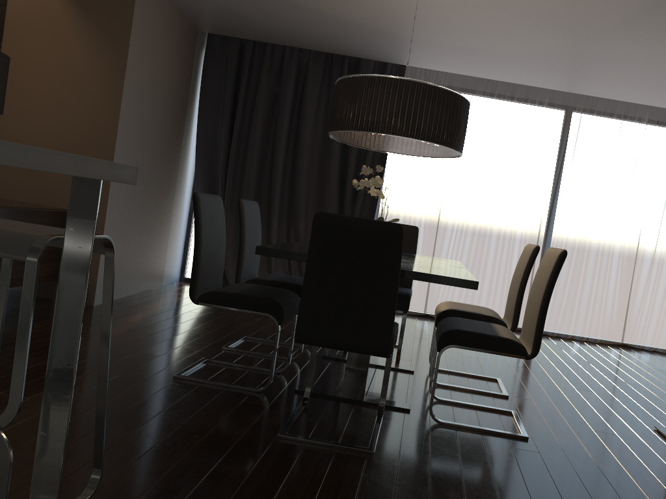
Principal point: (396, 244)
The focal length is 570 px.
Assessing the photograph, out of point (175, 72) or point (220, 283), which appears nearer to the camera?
point (220, 283)

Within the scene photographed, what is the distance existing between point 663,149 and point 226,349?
5.01 meters

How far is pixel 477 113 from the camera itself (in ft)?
19.8

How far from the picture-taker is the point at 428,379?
3680 millimetres

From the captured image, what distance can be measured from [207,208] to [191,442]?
1.26m

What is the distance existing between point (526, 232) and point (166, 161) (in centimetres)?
369

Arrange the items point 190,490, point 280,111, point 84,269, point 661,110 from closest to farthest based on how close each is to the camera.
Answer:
point 84,269
point 190,490
point 280,111
point 661,110

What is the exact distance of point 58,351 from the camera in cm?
129

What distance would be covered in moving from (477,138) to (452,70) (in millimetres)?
868

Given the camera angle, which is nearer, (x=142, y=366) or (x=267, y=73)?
(x=142, y=366)

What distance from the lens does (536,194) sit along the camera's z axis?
6146 millimetres

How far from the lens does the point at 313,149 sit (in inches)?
232

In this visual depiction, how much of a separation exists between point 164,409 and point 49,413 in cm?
128

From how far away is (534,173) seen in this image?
6.14 meters

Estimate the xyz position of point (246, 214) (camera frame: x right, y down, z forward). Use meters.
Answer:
(-0.96, -0.19, 3.66)

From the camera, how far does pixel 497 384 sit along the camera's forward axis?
3.82 metres

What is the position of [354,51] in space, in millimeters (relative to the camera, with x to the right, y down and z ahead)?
(-384, -1813, 5373)

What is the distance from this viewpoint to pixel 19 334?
4.51 feet

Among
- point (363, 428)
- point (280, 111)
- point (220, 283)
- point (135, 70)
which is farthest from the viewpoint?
point (280, 111)

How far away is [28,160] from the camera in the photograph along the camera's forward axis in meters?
1.00

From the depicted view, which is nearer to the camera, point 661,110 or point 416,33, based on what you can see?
point 416,33

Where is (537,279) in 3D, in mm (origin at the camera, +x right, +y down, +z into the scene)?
(760, 193, 3070)

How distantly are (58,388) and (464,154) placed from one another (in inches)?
204
